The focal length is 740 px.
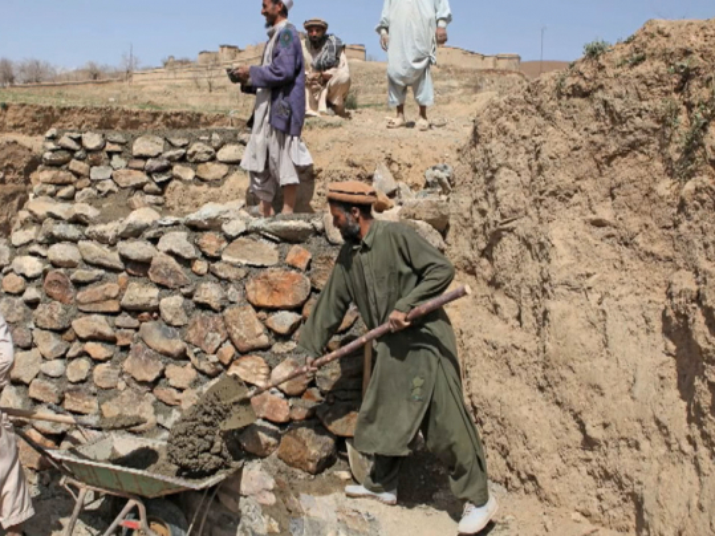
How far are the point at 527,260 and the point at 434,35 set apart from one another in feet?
12.9

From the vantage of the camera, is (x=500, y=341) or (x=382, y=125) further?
(x=382, y=125)

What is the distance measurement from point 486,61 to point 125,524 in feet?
61.4

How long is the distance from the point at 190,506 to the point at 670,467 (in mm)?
2343

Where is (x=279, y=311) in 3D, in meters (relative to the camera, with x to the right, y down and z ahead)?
(-0.46, 0.26, 4.38)

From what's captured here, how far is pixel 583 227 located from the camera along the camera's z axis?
385 cm

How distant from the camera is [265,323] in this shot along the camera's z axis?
4406 mm

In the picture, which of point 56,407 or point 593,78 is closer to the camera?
point 593,78

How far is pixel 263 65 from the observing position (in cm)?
496

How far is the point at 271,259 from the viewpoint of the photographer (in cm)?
442

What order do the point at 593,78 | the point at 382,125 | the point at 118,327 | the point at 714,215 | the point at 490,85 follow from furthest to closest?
the point at 490,85
the point at 382,125
the point at 118,327
the point at 593,78
the point at 714,215

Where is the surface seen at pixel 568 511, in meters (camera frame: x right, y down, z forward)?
(1.02, 1.18, 3.66)

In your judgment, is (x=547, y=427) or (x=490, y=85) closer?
(x=547, y=427)

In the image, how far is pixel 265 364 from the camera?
440 cm

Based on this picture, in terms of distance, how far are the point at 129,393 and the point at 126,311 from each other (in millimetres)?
540

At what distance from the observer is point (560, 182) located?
155 inches

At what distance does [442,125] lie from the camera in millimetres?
7062

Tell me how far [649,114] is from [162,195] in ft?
12.0

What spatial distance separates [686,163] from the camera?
3474mm

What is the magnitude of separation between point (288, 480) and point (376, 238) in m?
1.55

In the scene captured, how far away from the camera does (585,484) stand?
11.9 feet

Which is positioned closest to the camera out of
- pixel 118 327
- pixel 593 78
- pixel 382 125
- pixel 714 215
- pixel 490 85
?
pixel 714 215

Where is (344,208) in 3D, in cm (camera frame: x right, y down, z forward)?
(-7, -29, 361)
